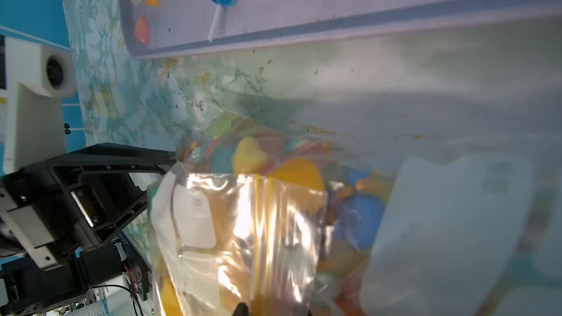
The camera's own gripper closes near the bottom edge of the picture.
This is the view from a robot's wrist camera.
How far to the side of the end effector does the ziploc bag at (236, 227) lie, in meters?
left 0.012 m
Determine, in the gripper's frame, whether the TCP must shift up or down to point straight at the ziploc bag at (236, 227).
up
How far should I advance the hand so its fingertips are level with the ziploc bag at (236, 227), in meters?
0.014 m
